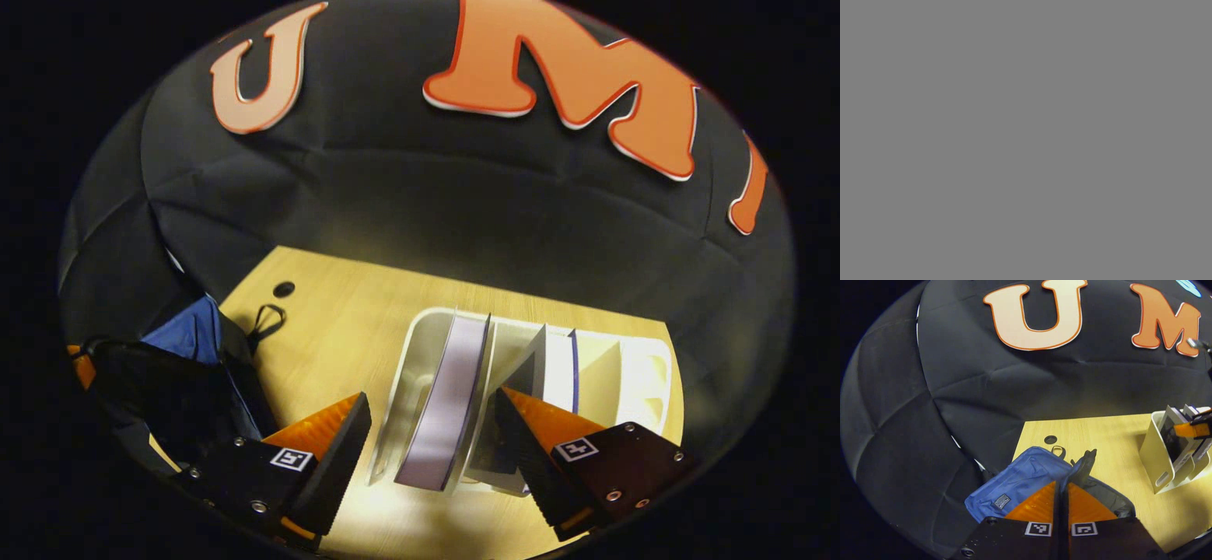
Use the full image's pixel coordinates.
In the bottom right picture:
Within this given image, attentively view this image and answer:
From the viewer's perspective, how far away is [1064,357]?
44.8 centimetres

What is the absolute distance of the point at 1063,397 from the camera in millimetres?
589

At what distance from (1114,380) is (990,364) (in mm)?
471

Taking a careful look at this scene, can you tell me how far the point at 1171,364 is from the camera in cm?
31.2

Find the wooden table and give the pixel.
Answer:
[1113, 435]

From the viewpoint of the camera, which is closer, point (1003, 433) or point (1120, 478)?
point (1120, 478)

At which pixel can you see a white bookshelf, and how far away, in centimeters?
[1156, 458], 29.5 centimeters

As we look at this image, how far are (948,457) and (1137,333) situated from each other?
925 millimetres

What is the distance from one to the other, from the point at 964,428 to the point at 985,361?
0.372m

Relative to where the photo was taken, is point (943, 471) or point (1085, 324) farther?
point (943, 471)

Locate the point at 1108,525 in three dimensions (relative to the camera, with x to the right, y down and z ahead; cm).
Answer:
(4.2, 6.9, 5.3)

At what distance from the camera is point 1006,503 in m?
0.316

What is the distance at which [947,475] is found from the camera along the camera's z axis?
572 millimetres

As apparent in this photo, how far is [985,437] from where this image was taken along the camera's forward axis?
750 millimetres

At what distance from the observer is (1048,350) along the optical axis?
1.437ft

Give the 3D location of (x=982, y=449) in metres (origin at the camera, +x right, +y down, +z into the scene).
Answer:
(-0.249, 0.184, 0.796)

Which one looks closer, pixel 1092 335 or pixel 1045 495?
pixel 1045 495

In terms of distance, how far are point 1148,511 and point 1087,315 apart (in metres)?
0.706

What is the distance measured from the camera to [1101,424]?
590 millimetres

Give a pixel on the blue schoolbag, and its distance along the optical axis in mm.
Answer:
(1021, 479), 372 mm
